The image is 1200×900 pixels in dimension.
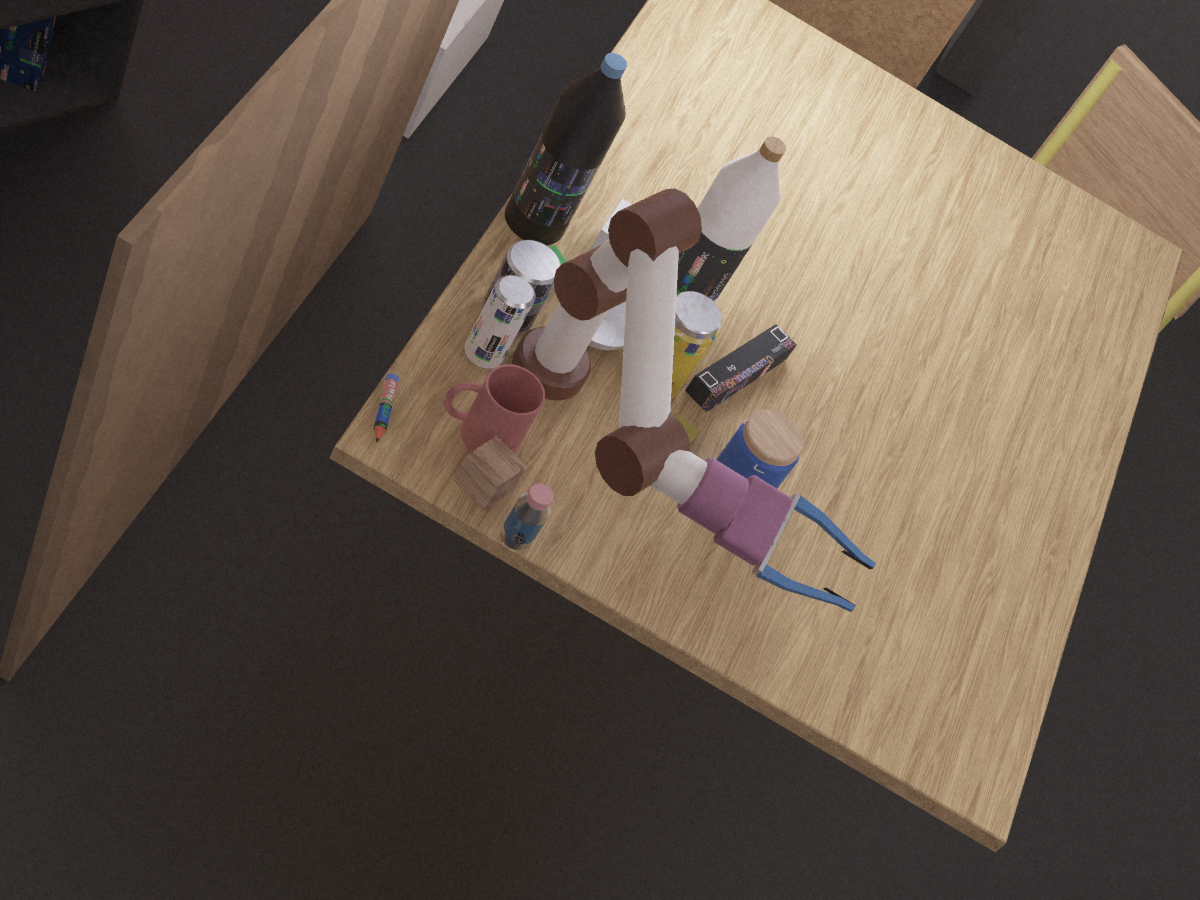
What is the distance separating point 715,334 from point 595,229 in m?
0.315

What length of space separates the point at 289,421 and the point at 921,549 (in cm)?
134.1

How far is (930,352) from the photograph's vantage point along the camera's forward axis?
9.538ft

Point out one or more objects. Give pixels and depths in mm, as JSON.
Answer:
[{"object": "box", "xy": [740, 368], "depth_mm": 2698}, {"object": "can", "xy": [499, 321], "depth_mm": 2505}]

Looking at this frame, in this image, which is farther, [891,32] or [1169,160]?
[891,32]

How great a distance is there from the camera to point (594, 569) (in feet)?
8.073

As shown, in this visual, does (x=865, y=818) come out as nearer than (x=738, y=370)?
No

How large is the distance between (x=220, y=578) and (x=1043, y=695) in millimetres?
1414

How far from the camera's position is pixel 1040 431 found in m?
2.896

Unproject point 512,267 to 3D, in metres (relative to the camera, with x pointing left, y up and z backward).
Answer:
(0.111, 0.232, -2.552)

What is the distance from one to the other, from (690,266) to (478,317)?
1.049 ft

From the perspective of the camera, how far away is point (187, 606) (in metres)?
3.284

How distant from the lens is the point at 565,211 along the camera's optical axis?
2697 millimetres

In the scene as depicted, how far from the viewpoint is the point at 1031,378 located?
2955 mm

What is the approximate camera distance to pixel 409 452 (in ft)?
8.073

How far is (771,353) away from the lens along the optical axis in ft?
8.974

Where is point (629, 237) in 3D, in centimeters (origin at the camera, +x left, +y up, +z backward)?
(-3.4, 24.8, -234.6)

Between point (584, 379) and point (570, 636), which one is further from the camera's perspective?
point (570, 636)
